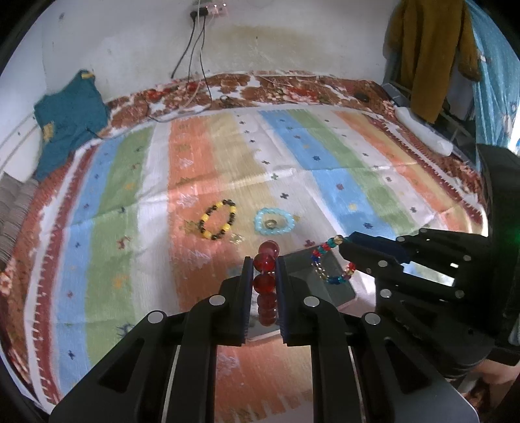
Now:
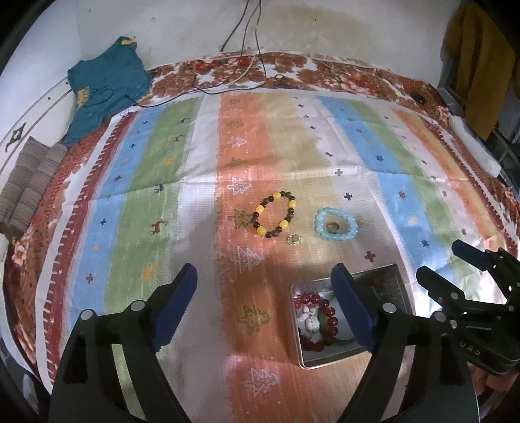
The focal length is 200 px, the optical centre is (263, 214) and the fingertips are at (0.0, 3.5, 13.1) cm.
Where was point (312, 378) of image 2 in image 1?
[270, 358]
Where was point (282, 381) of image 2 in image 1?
[241, 364]
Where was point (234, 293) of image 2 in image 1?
[188, 288]
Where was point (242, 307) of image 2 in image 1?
[195, 298]
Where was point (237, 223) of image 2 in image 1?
[187, 231]
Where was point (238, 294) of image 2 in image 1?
[190, 288]
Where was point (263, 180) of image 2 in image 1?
[208, 193]
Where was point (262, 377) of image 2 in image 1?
[222, 360]
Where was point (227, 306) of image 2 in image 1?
[183, 299]
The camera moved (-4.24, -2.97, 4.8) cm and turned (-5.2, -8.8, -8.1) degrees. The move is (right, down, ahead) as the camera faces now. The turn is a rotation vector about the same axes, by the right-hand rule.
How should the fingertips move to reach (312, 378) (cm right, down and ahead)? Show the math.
Same point in image 1: (270, 358)
Lens distortion: too large to triangulate
Depth ~ 17.5 cm
Right of the camera ~ 5.9 cm
Down from the camera ~ 19.7 cm
From the fingertips = (right, down, depth) - fingertips = (5.9, 19.7, 17.5) - (0.0, 3.5, 13.1) = (5.9, 16.2, 4.4) cm
If I closed now, would that point be between the fingertips? no
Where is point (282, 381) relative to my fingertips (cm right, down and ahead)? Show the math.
Same point in image 1: (241, 364)
Lens distortion: too large to triangulate
Depth ~ 17.4 cm
Right of the camera ~ 2.2 cm
Down from the camera ~ 19.7 cm
From the fingertips = (right, down, depth) - fingertips = (2.2, 19.7, 17.4) - (0.0, 3.5, 13.1) = (2.2, 16.2, 4.3) cm
If I closed now, would that point be between the fingertips? no
